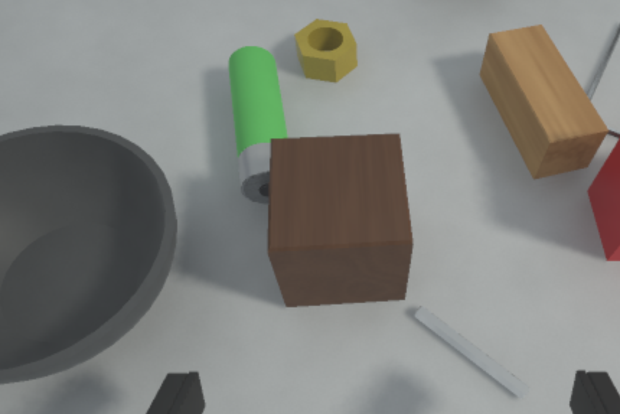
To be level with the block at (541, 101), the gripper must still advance 4.4 inches.
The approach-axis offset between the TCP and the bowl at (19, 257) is 2.6 inches.
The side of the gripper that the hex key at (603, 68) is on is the right.
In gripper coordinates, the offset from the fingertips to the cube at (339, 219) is 0.6 inches to the left, 1.2 inches up and 1.6 inches forward.
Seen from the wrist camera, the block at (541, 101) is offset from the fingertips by 2.5 inches to the right.
